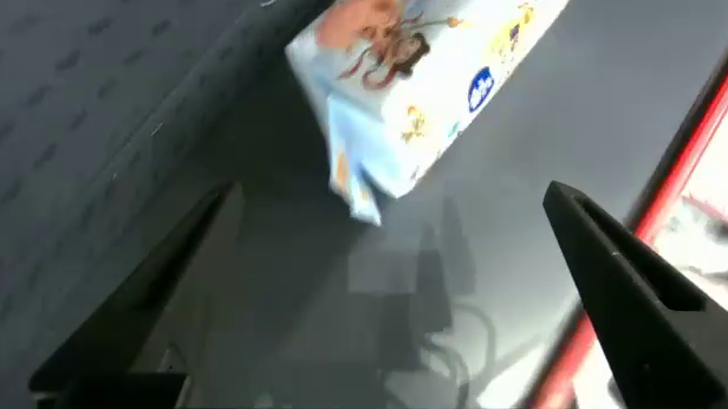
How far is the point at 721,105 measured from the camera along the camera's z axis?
0.24m

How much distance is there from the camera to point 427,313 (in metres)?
0.23

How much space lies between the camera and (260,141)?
0.29m

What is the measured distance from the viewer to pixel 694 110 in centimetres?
24.1

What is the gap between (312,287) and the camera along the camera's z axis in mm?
254

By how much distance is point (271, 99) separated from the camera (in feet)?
0.98

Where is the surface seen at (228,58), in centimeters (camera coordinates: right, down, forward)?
(-9.7, -10.4, 27.9)

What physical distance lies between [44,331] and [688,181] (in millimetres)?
414

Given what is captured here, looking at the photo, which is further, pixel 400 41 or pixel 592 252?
pixel 400 41

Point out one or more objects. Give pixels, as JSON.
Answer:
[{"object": "pack", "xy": [427, 72]}]

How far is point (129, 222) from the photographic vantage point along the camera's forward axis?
27.7 centimetres

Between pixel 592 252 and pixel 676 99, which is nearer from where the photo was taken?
pixel 592 252

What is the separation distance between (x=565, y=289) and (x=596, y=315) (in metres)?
0.13

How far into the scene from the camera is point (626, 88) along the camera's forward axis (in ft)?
0.82

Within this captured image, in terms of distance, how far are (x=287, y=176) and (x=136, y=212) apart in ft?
0.36

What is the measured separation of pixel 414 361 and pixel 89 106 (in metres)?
0.23

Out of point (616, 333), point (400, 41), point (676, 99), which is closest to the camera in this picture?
point (616, 333)

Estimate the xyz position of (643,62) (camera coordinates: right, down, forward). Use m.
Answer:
(0.182, -0.093, 0.254)
